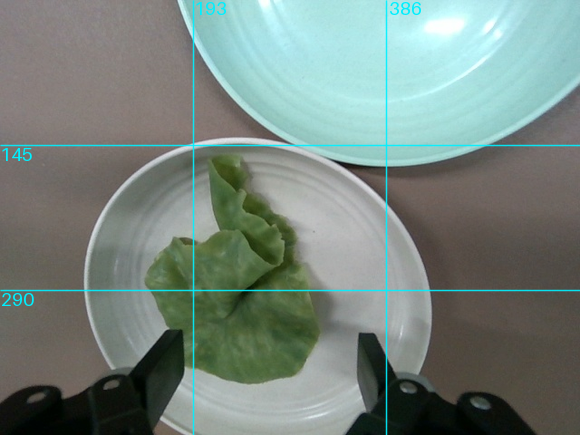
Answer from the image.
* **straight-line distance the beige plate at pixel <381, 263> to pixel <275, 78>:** 11 cm
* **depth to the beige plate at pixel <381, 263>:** 20 cm
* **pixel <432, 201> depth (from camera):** 19 cm
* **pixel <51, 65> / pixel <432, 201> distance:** 22 cm
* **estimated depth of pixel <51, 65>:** 20 cm
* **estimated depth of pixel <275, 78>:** 17 cm
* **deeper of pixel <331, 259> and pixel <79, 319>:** Pixel <79, 319>
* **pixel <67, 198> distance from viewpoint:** 22 cm
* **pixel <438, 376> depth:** 22 cm
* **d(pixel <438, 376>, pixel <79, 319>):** 24 cm
